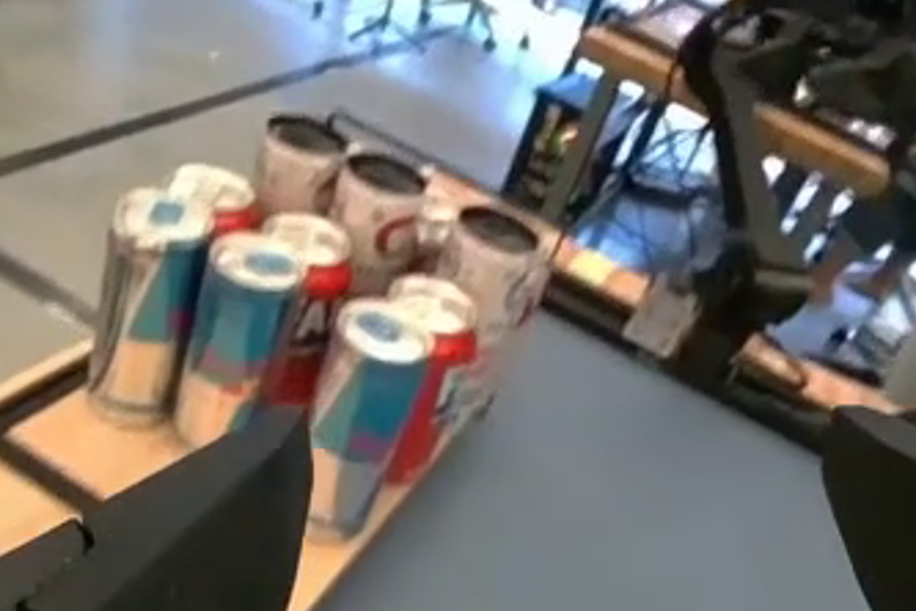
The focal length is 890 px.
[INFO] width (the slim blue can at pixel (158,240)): 4.8 centimeters
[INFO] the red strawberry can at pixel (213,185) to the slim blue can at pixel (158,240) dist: 7.1 centimeters
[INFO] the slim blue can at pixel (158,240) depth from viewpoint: 47.0 centimeters
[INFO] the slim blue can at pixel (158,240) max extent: 13.7 centimeters
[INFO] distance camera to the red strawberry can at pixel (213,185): 53.0 centimeters
